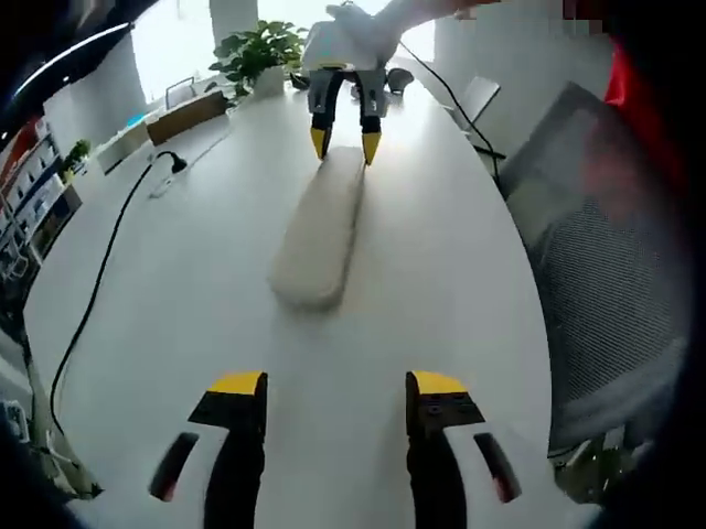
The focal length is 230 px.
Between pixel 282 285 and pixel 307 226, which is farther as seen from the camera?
pixel 307 226

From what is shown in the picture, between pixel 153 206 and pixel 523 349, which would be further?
pixel 153 206

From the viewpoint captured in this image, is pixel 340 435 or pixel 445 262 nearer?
pixel 340 435

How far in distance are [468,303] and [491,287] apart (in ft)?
0.12

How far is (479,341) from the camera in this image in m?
0.17

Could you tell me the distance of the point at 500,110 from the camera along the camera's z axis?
2.463 ft

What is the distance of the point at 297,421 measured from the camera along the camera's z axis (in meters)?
0.14

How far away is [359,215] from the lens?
0.26 m

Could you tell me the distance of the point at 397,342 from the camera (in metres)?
0.17

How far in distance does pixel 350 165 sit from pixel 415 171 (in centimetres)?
11.5

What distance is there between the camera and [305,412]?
5.48 inches

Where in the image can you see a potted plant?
(259, 49)

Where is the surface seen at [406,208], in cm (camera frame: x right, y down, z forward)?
(7.3, -6.8, 26.4)

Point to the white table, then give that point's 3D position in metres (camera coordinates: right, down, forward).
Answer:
(441, 265), at (0.095, -0.001, 0.215)

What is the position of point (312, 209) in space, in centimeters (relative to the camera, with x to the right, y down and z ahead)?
(-3.1, -5.5, 22.0)

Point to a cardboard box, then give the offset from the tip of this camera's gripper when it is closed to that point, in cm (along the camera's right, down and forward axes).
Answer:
[188,110], offset (-53.6, -58.7, 40.5)

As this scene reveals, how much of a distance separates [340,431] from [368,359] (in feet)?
0.19

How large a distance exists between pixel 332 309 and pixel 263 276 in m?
0.07

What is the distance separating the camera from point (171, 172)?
367mm

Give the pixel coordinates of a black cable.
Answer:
(97,287)

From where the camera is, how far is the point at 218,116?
24.18 inches
